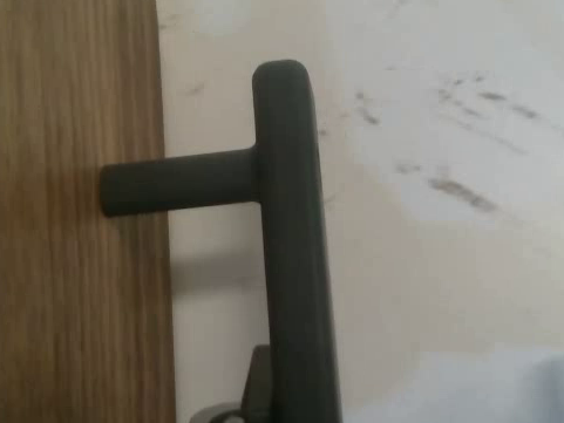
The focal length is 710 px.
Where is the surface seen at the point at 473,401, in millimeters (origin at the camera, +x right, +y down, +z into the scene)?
(60, 60, 220)

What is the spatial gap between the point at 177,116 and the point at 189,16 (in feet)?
0.128

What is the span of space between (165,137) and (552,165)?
134mm

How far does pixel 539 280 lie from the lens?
0.225 m

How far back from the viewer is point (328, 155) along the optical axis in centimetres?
24.8

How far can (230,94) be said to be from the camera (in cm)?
25.9

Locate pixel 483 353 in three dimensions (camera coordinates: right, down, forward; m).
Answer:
(0.064, 0.045, 0.222)

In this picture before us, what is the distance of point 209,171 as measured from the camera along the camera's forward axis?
0.580 feet

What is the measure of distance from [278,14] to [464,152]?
8.5cm

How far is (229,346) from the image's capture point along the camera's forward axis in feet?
0.779

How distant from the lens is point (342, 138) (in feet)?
0.815

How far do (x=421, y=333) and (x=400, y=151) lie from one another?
0.062 meters

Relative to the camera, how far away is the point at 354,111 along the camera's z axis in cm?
25.0

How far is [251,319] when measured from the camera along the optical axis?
239 millimetres

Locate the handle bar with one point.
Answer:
(290, 251)

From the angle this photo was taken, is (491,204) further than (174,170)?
Yes

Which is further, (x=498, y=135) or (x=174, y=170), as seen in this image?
(x=498, y=135)
